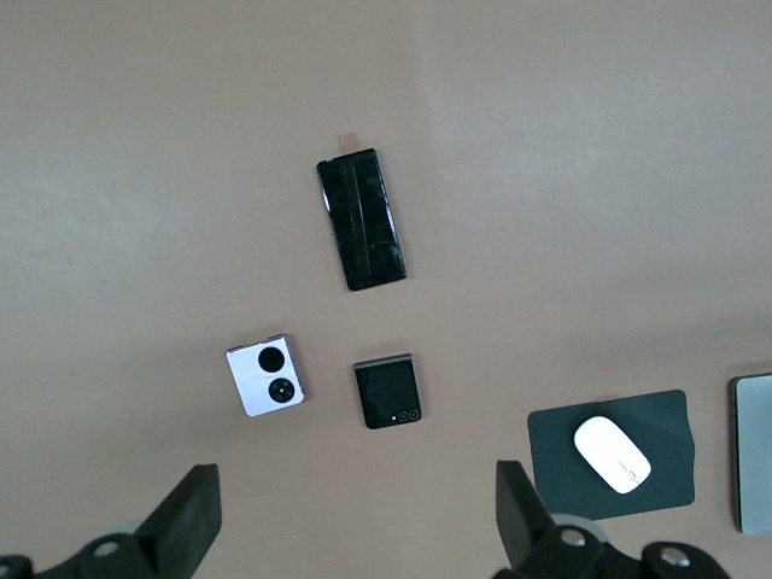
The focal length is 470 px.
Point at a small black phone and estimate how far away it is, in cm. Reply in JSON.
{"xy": [352, 180], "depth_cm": 54.1}
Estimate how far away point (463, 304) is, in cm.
56.9
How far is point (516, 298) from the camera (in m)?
0.569
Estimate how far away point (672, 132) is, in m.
0.547
